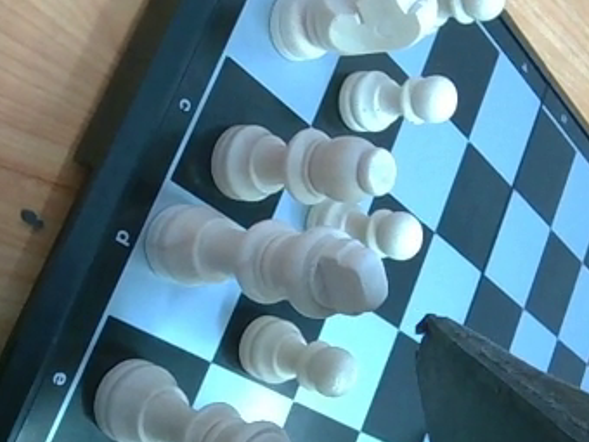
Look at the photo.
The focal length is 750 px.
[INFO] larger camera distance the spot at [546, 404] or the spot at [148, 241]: the spot at [148, 241]
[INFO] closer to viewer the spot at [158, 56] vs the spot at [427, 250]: the spot at [158, 56]
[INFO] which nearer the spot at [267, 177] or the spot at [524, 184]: the spot at [267, 177]
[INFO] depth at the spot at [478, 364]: 11.8 cm
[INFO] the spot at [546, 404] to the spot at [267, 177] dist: 7.9 cm
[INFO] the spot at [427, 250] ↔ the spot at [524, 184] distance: 5.7 cm
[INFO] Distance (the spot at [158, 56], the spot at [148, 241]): 4.0 cm
